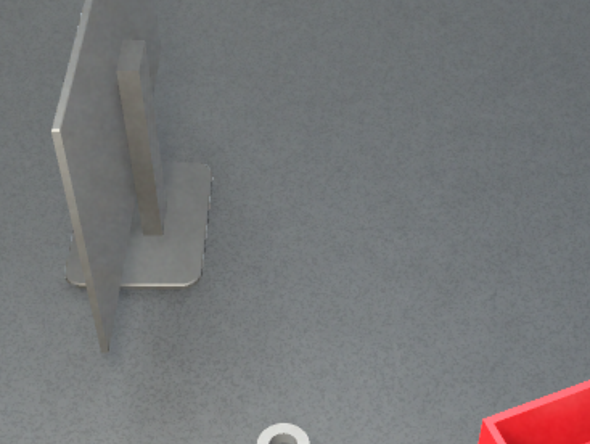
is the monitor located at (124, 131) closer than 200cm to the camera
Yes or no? yes
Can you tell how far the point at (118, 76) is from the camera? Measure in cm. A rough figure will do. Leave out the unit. 129
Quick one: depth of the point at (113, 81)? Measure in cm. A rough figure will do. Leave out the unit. 128
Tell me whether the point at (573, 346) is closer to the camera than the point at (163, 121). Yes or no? yes
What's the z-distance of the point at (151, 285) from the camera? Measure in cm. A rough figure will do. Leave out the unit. 143
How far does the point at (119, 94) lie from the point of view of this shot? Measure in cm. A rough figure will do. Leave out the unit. 132
